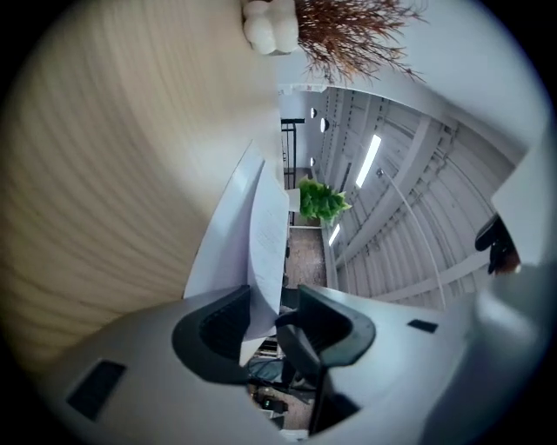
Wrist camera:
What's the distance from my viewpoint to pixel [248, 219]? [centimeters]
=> Looks like 15.6 centimeters.
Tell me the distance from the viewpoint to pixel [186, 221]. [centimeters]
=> It's about 7.0 centimeters away.
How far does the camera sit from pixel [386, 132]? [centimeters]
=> Close to 207.9 centimeters.
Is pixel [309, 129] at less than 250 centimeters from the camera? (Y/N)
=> N
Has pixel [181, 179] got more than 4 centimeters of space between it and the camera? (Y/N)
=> Y
